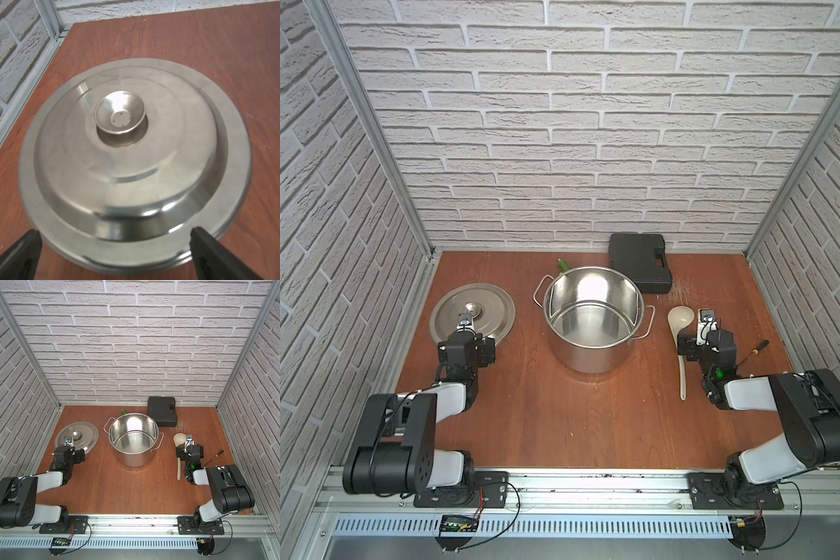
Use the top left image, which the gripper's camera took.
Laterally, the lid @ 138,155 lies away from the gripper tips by 0.019 metres right.
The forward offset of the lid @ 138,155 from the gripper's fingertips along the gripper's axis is 0.062 metres.
